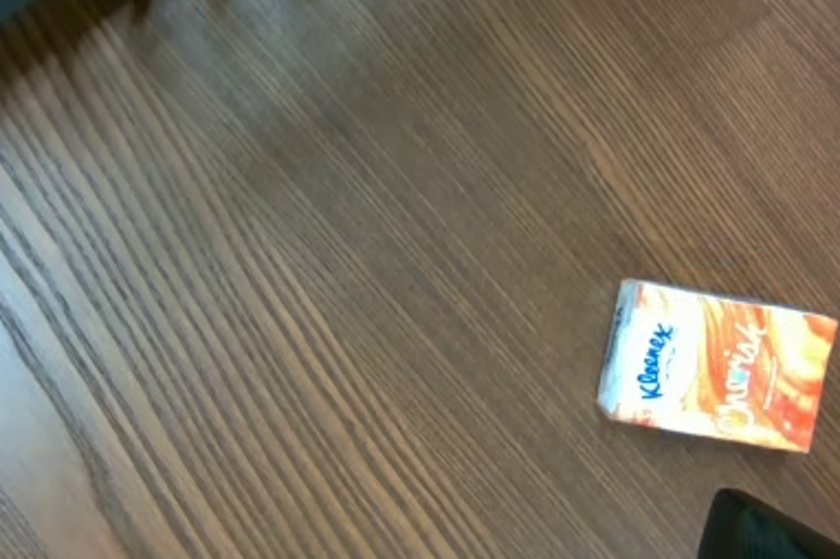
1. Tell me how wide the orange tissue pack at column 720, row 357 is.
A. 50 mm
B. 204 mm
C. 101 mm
A.
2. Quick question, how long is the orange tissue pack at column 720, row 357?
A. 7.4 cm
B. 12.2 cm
A.
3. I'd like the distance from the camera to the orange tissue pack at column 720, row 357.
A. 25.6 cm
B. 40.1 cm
A.
